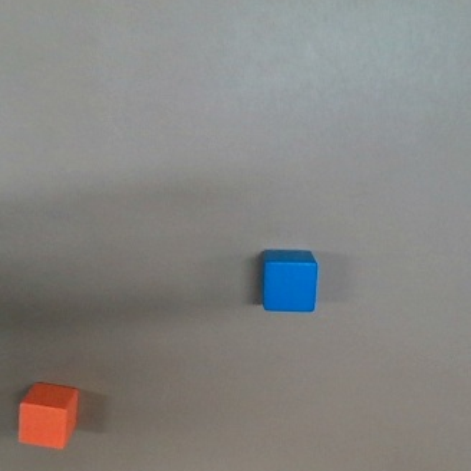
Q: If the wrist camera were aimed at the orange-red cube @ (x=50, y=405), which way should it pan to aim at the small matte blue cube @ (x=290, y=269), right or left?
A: right
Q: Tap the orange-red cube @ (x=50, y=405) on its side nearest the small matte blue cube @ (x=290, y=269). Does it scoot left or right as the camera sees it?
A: left
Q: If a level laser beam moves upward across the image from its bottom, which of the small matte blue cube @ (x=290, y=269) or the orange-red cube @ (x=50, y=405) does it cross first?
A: the orange-red cube
